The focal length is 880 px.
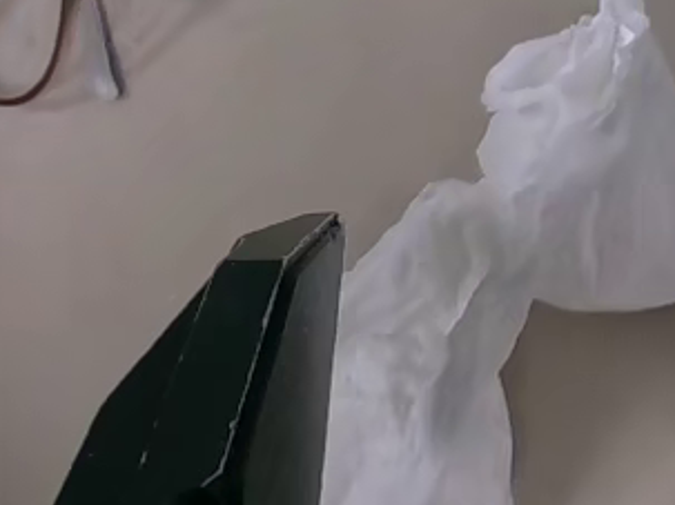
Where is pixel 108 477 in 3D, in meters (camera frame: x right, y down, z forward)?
(-0.016, 0.016, 0.066)

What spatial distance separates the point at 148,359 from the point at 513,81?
65mm

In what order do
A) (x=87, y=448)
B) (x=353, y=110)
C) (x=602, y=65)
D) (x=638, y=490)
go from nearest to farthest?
(x=87, y=448) < (x=602, y=65) < (x=638, y=490) < (x=353, y=110)

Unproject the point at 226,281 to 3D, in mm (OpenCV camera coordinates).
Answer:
(-10, 2, 79)

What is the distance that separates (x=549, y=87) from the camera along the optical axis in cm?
11.0

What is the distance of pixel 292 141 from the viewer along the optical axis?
0.580ft

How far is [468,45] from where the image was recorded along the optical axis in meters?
0.165

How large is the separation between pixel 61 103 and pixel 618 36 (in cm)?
14.1

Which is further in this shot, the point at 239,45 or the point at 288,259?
the point at 239,45

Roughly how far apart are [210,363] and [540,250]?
0.054m

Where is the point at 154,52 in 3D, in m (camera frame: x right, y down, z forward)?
(-0.041, -0.045, 0.197)

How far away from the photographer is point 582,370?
5.31 inches

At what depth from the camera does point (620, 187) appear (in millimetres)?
110

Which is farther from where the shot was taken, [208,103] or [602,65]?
[208,103]

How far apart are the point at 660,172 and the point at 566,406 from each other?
0.137 feet

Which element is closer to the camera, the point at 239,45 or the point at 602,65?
the point at 602,65

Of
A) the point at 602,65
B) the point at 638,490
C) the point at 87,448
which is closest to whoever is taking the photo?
the point at 87,448

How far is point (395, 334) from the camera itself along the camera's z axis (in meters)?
0.118

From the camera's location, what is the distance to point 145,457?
6.6 cm

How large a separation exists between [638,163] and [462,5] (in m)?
0.070

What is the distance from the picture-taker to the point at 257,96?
0.183 meters

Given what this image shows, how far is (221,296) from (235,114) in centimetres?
11.2

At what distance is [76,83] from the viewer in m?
0.205
